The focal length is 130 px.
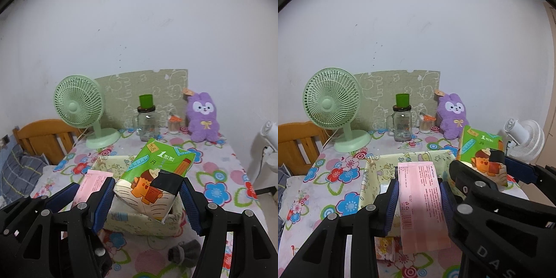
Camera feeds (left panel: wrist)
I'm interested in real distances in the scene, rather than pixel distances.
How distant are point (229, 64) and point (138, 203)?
66.5 cm

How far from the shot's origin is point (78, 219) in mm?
60

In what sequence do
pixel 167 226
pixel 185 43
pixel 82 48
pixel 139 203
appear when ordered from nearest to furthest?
pixel 139 203, pixel 167 226, pixel 185 43, pixel 82 48

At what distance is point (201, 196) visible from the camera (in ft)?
0.27

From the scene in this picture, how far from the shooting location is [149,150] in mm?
129

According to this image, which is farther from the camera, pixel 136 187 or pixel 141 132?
pixel 141 132

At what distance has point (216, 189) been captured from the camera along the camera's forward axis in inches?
11.24

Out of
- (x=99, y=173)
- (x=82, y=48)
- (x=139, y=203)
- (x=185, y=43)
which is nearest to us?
(x=139, y=203)

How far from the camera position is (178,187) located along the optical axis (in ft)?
0.32

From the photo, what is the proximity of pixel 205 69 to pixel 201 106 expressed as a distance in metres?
0.18

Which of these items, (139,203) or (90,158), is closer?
(139,203)

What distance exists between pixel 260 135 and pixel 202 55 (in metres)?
0.58

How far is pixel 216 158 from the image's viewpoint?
15.42 inches

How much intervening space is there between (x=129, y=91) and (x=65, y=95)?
0.30m

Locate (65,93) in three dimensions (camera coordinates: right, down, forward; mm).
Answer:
(-265, -165, 400)

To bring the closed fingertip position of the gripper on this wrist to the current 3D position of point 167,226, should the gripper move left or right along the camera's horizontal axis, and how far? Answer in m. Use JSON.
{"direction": "right", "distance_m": 0.036}

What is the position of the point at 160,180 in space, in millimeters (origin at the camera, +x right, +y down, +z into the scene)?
(18, 35, 104)

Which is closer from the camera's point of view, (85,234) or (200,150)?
(85,234)

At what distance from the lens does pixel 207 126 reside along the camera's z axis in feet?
1.52

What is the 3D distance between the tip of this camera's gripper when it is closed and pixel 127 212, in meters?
0.09

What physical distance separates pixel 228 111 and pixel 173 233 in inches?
23.91

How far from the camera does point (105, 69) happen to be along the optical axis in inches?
21.96

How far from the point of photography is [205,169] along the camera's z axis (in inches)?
14.19

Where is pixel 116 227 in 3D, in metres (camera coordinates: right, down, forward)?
(-0.046, 0.165, 0.206)

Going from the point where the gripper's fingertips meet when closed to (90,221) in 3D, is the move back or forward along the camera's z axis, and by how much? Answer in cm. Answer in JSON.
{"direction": "back", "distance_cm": 6.2}

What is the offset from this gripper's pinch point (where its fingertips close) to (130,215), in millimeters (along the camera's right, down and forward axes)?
(-24, 71, 49)
